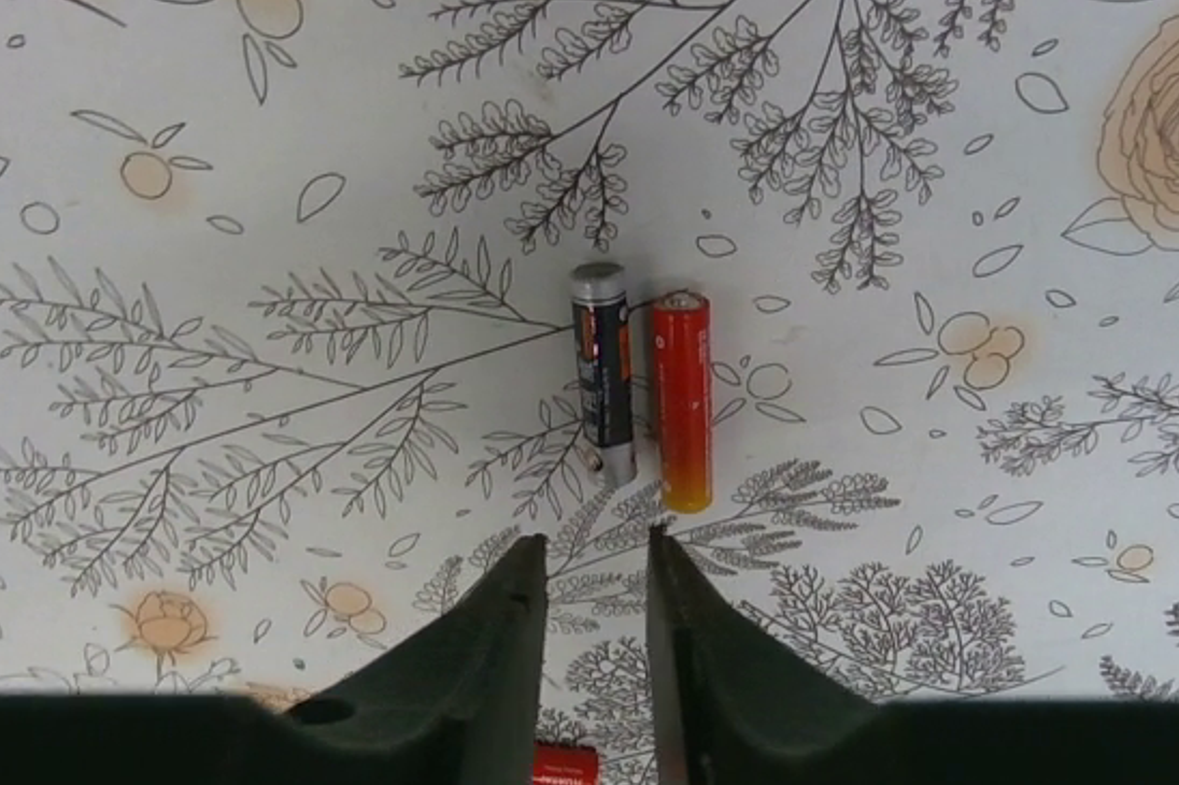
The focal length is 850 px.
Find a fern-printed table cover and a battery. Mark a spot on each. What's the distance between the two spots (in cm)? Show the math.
Fern-printed table cover: at (265, 183), depth ≈ 14.4 cm
Battery: at (594, 284), depth ≈ 14.3 cm
Offset in the image plane ≈ 5.9 cm
Depth offset = 14.4 - 14.3 = 0.1 cm
Total distance = √(offset in the image plane² + depth offset²) = √(5.9² + 0.1²) = 5.9 cm
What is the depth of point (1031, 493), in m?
0.17
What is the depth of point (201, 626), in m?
0.20
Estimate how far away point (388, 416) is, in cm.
16.7
